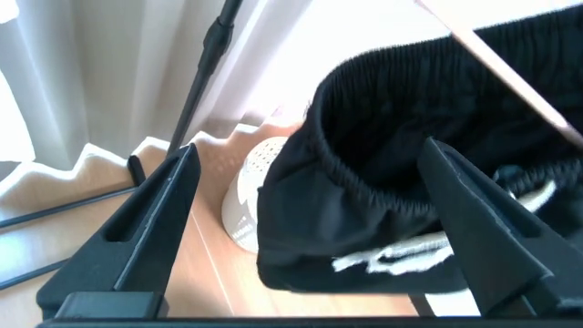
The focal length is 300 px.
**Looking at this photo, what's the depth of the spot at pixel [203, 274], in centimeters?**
Looks like 101.4 centimeters.

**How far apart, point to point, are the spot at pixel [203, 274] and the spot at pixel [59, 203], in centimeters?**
~50.8 centimeters

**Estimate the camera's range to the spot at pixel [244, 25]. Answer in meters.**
I'd say 0.724 meters.

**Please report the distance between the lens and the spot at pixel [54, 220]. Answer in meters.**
Roughly 0.894 meters.

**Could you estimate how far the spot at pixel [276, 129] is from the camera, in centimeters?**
It's about 153.1 centimeters away.

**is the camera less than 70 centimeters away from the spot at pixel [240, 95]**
no

